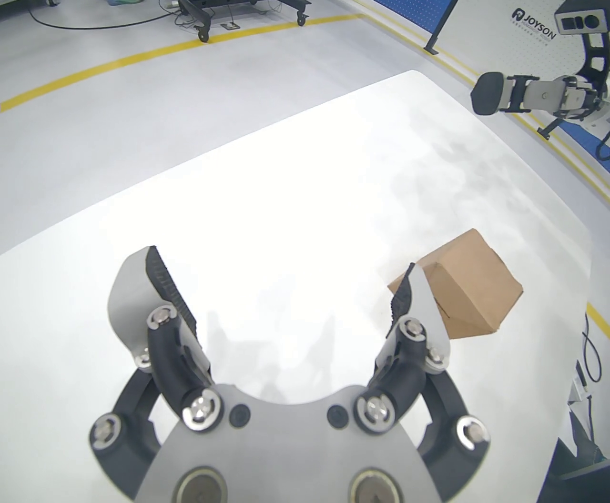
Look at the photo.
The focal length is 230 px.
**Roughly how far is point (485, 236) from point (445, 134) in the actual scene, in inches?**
9.5

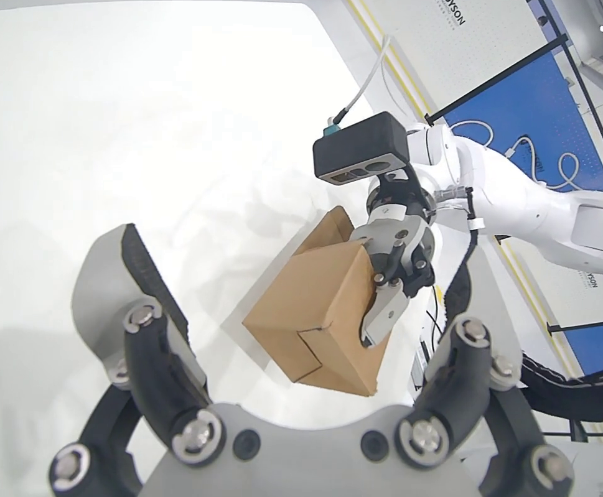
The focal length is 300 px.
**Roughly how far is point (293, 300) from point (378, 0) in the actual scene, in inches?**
125.6

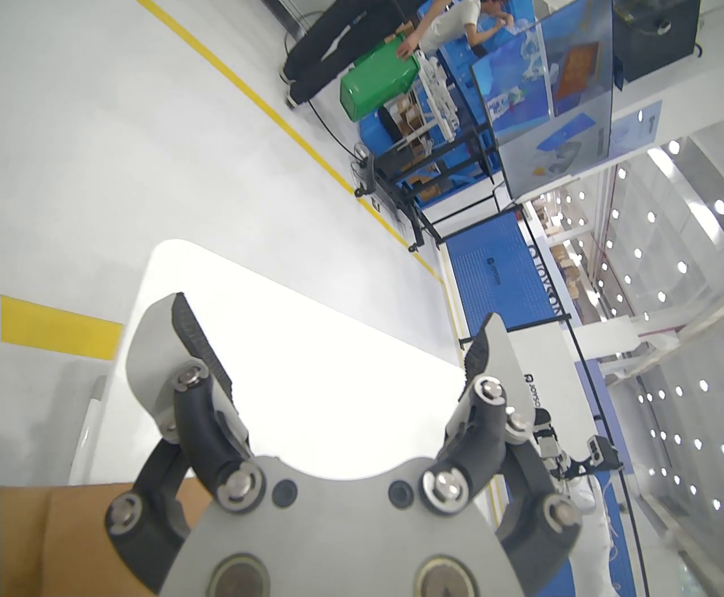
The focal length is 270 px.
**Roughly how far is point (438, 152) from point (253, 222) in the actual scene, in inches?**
79.3

